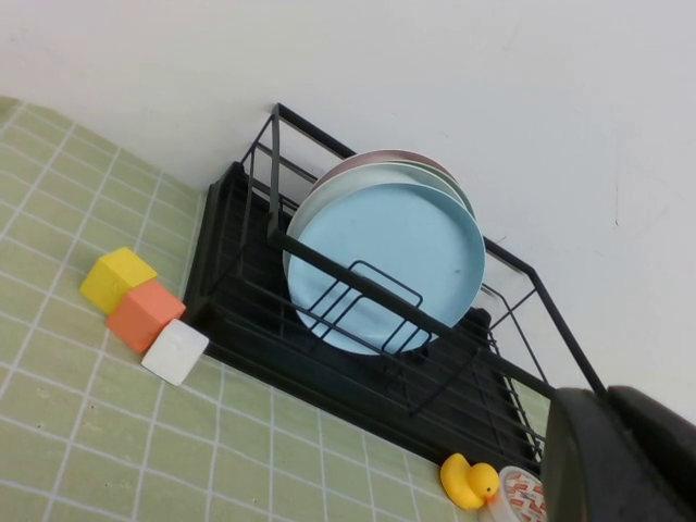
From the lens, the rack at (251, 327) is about 22.7 inches away.
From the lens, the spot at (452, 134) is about 30.0 inches away.
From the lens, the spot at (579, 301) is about 35.6 inches away.
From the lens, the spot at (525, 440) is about 29.8 inches away.
